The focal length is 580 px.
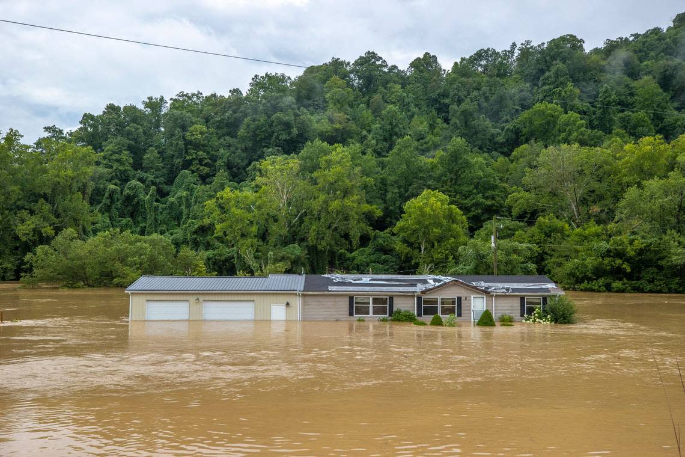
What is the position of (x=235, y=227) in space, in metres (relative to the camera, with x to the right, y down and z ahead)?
(-10.79, -0.09, 58.28)

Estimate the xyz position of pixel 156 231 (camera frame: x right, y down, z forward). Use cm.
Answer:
(-2298, 33, 7162)

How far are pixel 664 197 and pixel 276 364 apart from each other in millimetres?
45518

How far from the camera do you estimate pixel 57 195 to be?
220 feet

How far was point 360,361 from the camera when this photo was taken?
19719mm

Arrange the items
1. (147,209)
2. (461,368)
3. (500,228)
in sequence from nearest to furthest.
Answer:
(461,368), (500,228), (147,209)

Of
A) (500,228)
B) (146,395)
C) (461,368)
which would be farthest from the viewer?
(500,228)

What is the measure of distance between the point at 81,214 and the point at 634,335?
59.4 meters

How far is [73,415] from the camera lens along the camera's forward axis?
12.6m

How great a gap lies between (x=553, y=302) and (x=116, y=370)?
74.8 feet

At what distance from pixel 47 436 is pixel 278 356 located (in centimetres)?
1014

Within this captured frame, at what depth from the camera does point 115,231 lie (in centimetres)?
6025

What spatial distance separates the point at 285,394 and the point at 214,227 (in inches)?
2091

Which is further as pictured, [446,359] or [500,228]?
[500,228]

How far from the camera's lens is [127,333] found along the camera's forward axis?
26672mm

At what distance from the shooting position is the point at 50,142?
68.1m

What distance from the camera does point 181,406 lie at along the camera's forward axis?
13.4m

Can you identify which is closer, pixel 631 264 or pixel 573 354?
pixel 573 354

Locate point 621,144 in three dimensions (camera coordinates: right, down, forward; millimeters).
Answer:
(31452, -9514, 65312)

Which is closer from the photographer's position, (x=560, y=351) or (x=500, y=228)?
(x=560, y=351)

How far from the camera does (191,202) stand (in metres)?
71.1

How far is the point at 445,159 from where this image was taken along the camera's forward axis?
66.1 metres

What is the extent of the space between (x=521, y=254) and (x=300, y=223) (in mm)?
23152
